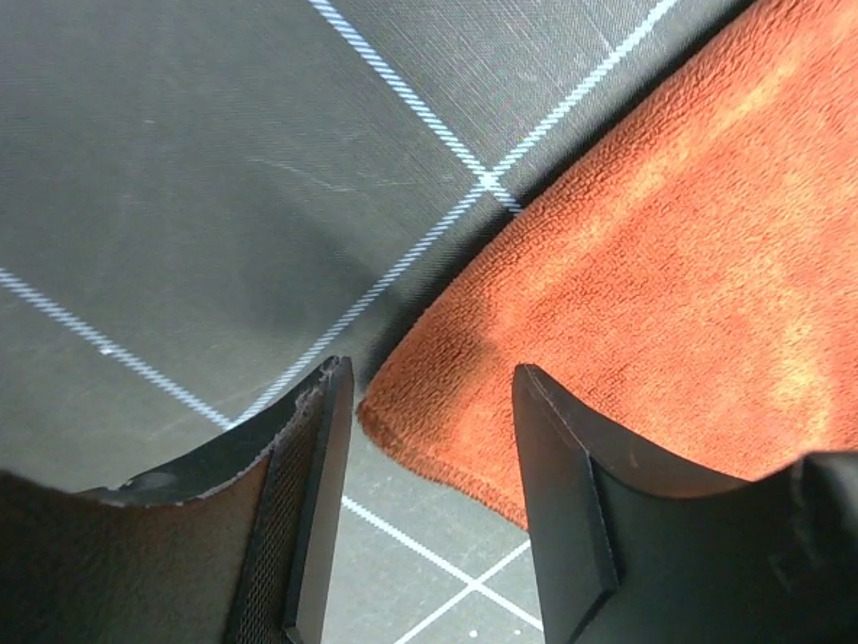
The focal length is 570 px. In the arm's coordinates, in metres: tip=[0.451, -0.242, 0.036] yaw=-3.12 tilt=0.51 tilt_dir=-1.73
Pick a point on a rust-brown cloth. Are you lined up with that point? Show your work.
Rust-brown cloth: at (706, 280)
Spot straight below the gripper: (429, 357)
Gap right in the image ≈ 0.082 m
Gap up in the image ≈ 0.016 m
Image right, in the arm's axes = (cos(yaw), sin(yaw)) = (cos(-3.12), sin(-3.12)) = (-1.000, -0.022)
Image up, in the arm's axes = (-sin(yaw), cos(yaw)) = (0.022, -1.000)
Move = gap right × image right + gap up × image up = 0.082 × (-1.000, -0.022) + 0.016 × (0.022, -1.000) = (-0.082, -0.018) m
Goal = tip + move = (0.451, -0.242) + (-0.082, -0.018) = (0.369, -0.260) m
Length of the move = √((-0.082)² + (-0.018)²) = 0.084 m
Lined up (within 0.02 m)? 0.084 ≥ 0.02, so no
